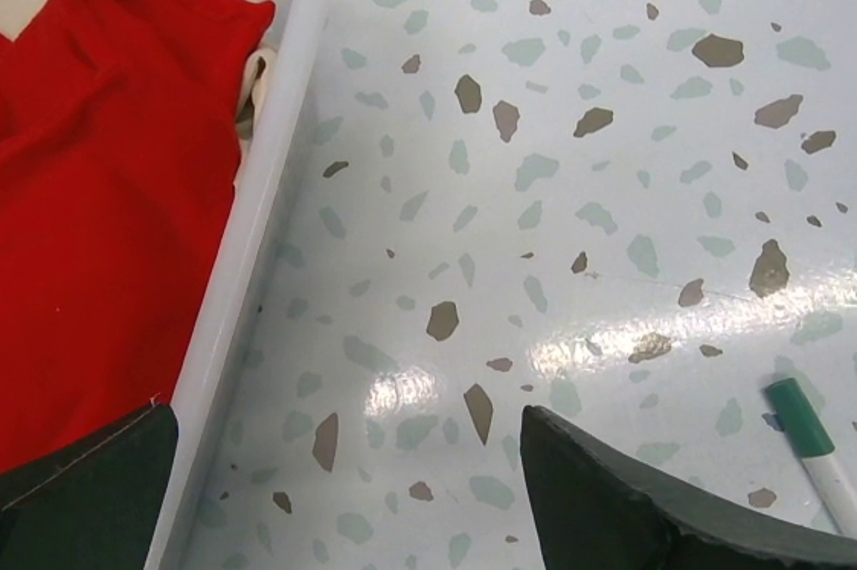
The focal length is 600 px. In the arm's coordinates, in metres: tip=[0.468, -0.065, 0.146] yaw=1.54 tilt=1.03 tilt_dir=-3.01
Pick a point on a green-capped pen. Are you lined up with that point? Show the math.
Green-capped pen: pixel (812, 456)
Where the gripper would land if lowered vertically: (432, 420)
Offset right in the picture ≈ 0.153 m
Offset up in the picture ≈ -0.014 m
Picture right, in the arm's axes = (cos(yaw), sin(yaw)) = (cos(1.54), sin(1.54)) = (0.031, 1.000)
Picture up, in the arm's axes = (-sin(yaw), cos(yaw)) = (-1.000, 0.031)
Move = offset right × picture right + offset up × picture up = 0.153 × (0.031, 1.000) + (-0.014) × (-1.000, 0.031) = (0.019, 0.153) m
Goal = tip + move = (0.468, -0.065) + (0.019, 0.153) = (0.487, 0.088) m
Distance to move = √(0.019² + 0.153²) = 0.154 m
Lined up (within 0.02 m)? 0.154 ≥ 0.02, so no
